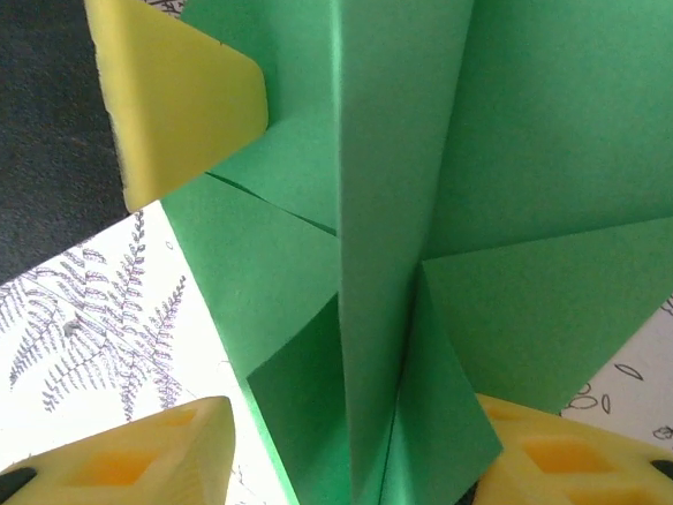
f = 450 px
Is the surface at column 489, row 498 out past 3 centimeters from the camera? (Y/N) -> Y
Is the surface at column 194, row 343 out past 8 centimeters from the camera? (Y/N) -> Y
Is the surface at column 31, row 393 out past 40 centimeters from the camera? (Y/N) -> N
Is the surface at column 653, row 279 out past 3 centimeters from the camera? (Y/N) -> Y
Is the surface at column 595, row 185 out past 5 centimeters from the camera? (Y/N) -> Y
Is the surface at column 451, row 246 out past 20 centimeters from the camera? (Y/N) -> N
